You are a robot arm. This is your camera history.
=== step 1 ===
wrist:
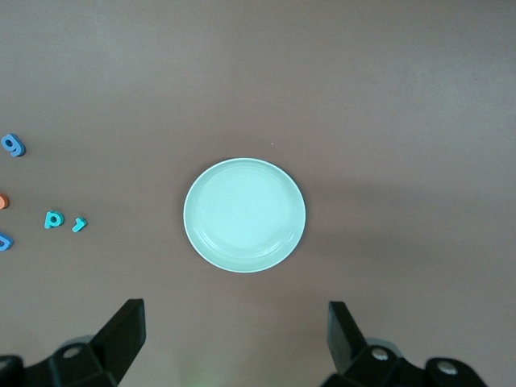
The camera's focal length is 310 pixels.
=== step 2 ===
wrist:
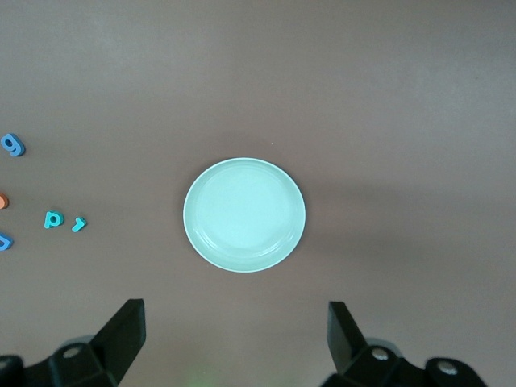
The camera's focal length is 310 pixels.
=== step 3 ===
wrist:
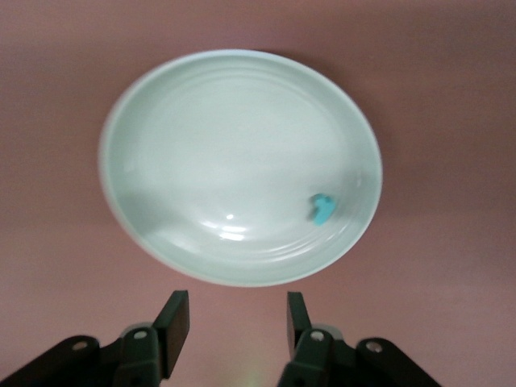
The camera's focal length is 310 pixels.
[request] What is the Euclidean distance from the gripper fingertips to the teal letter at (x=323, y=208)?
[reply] 0.117m away.
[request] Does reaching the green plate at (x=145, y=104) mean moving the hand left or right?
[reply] Confirmed: left.
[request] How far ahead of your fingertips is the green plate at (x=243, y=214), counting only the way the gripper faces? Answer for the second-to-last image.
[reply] 0.368m or so.
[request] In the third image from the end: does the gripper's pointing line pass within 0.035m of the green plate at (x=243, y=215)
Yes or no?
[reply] yes
